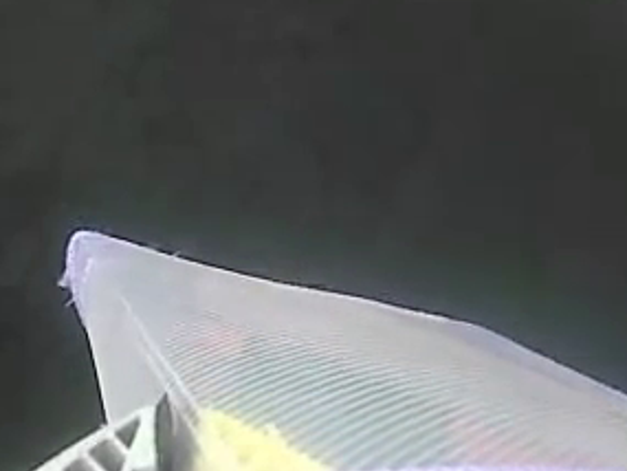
Can you tell how far the spot at pixel (551,166) is from the camera? 34.8 cm
Which is nearest the camera out of the spot at pixel (520,82) and the spot at pixel (27,456)? the spot at pixel (27,456)
How far is the spot at pixel (513,212) from me, looking through this camera? 34.0 cm
